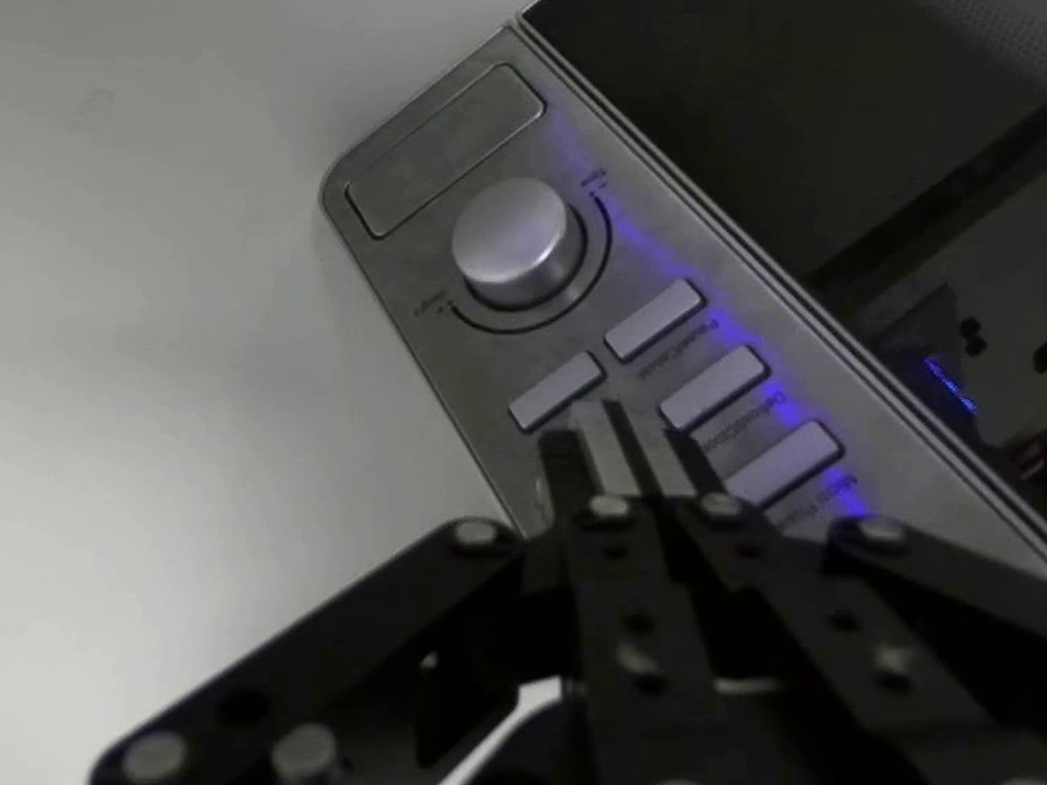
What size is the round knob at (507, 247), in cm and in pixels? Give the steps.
True size ≈ 3.1 cm
Edge pixels: (459, 272), (575, 214)
Size in the image = √((575 − 459)² + (272 − 214)²) = 130 px
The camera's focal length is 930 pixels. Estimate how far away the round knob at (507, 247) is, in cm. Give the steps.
Depth = focal length × true size ÷ size in the image = 930 × 3.1 ÷ 130 = 22.2 cm
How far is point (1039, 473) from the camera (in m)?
0.164
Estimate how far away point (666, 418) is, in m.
0.198
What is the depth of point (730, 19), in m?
0.242
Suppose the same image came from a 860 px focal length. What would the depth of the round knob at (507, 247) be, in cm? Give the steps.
Depth = focal length × true size ÷ size in the image = 860 × 3.1 ÷ 130 = 20.5 cm
